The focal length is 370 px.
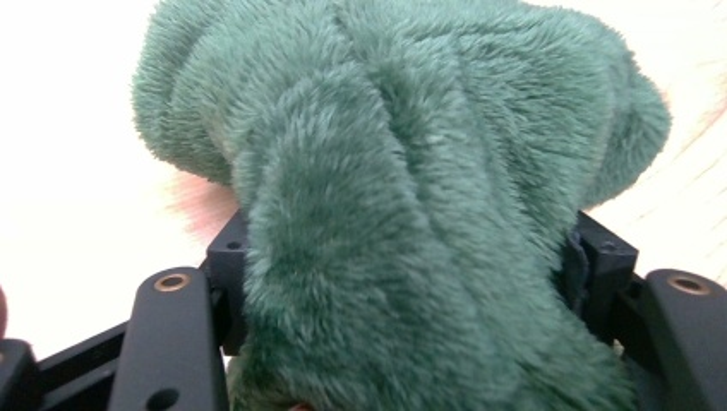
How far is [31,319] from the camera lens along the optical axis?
0.111 meters

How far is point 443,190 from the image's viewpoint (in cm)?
6.1

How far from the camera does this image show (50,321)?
0.111 m

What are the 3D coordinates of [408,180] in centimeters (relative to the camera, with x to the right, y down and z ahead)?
(0.7, -0.4, 6.2)

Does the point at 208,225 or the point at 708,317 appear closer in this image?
the point at 708,317

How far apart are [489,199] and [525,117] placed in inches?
0.70

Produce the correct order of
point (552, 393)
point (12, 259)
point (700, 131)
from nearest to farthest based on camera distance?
1. point (552, 393)
2. point (12, 259)
3. point (700, 131)

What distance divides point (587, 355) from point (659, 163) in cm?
12.8

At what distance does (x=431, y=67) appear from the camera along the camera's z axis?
0.065 m

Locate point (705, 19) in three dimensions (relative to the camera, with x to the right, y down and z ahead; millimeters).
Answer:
(177, -97, 193)

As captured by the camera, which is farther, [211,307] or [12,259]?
[12,259]

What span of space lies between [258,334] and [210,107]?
4.8cm

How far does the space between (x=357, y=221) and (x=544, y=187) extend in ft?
0.116

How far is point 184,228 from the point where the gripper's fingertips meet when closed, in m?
0.072

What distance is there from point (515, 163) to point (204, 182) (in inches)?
4.28

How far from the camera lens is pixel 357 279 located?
0.201 ft

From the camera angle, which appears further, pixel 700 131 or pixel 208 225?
pixel 700 131

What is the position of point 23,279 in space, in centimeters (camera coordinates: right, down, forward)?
(-10.7, 2.3, 11.6)

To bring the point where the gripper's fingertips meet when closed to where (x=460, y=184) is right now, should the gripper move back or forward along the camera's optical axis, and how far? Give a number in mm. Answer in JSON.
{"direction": "back", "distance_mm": 52}

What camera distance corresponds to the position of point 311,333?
0.204 feet

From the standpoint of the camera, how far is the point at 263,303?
66mm

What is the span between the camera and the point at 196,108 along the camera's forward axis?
0.083 m

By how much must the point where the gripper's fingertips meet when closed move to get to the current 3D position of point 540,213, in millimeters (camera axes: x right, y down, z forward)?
(23, -6, -44)

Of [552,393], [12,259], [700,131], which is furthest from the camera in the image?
[700,131]

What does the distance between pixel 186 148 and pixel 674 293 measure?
4.16 inches

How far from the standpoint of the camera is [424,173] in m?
0.062

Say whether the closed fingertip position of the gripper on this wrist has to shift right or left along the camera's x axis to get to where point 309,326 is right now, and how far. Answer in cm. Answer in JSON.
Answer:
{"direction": "left", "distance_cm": 1.9}
